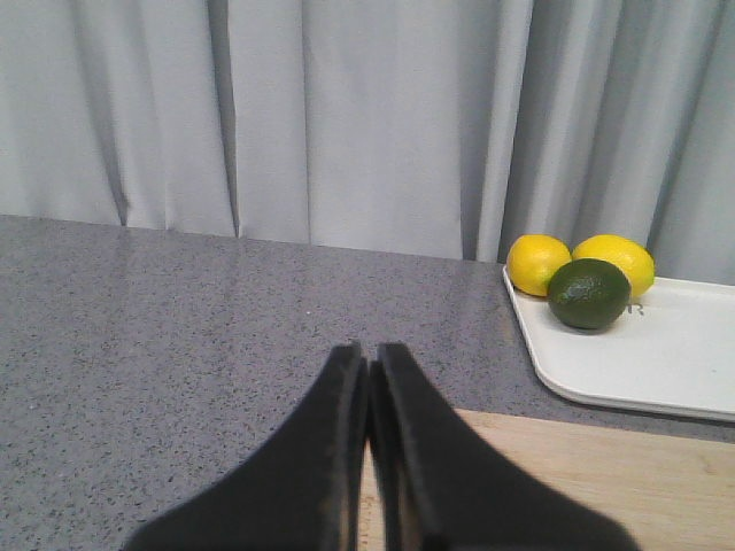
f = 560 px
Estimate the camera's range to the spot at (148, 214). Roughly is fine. Around 70 centimetres
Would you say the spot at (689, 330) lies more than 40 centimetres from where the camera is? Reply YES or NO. YES
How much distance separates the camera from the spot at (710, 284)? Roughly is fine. Around 70 centimetres
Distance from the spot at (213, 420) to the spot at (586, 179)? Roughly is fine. Around 54 centimetres
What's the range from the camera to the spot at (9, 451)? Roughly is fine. Around 33 centimetres
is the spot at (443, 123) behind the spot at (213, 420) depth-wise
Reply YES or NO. YES
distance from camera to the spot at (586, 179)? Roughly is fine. Around 71 centimetres
